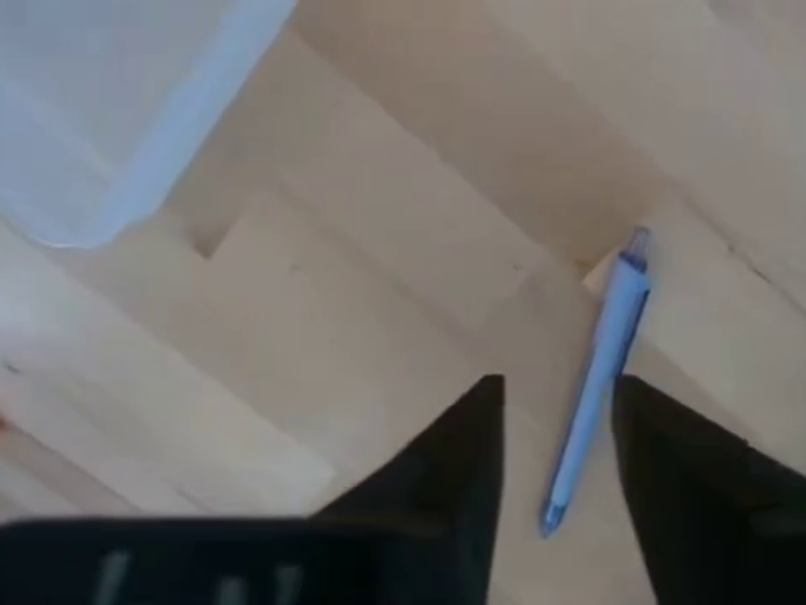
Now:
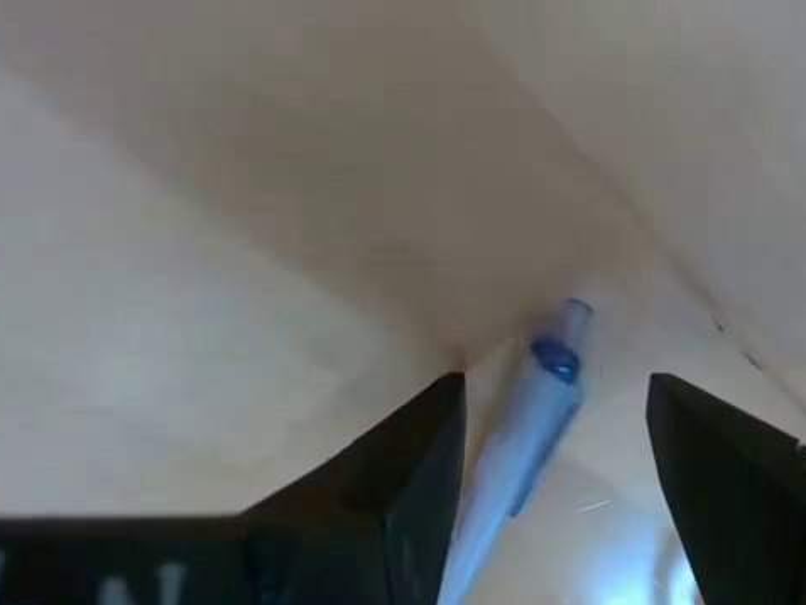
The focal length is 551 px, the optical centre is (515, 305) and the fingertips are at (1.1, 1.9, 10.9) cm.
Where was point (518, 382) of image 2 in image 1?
[612, 281]
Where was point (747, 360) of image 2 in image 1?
[754, 273]
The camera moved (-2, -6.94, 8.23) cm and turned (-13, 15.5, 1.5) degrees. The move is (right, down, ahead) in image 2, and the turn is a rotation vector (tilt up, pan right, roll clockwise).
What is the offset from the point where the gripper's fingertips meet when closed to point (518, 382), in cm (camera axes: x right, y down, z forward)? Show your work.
Match in image 1: (612, 281)
Lens distortion: small
With the camera's turn undone = (612, 281) rotated by (13, -15.5, -1.5) degrees = (460, 152)
Disparity in y = 152 - 382 = -230 px
Pixels from centre = 152 - 305 = -153 px
Depth = (focal length * move down - pixels from centre * move ahead) / disparity = (551 * (-6.94) - (-153) * 8.23) / (-230) = (-3823.94 - (-1259.19)) / (-230) = -2564.75 / (-230) = 11.2 cm
Right of the camera = (x - centre x) * depth / focal length = (518 - 515) * 11.2 / 551 = 0.1 cm
Down from the camera = (y - centre y) * depth / focal length = (382 - 305) * 11.2 / 551 = 1.6 cm
Offset = (right, down, depth) - fingertips = (0.1, 1.6, 11.2) - (1.1, 1.9, 10.9) = (-1.0, -0.3, 0.3) cm
Would closing now pinch that exact spot? yes
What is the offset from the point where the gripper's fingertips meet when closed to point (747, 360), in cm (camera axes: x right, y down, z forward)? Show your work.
Match in image 1: (754, 273)
Lens distortion: small
With the camera's turn undone = (754, 273) rotated by (13, -15.5, -1.5) degrees = (595, 146)
Disparity in y = 146 - 360 = -214 px
Pixels from centre = 146 - 305 = -159 px
Depth = (focal length * move down - pixels from centre * move ahead) / disparity = (551 * (-6.94) - (-159) * 8.23) / (-214) = (-3823.94 - (-1308.57)) / (-214) = -2515.37 / (-214) = 11.8 cm
Right of the camera = (x - centre x) * depth / focal length = (747 - 515) * 11.8 / 551 = 5.0 cm
Down from the camera = (y - centre y) * depth / focal length = (360 - 305) * 11.8 / 551 = 1.2 cm
Offset = (right, down, depth) - fingertips = (5.0, 1.2, 11.8) - (1.1, 1.9, 10.9) = (3.9, -0.7, 0.9) cm
Would closing now pinch that exact spot? maybe
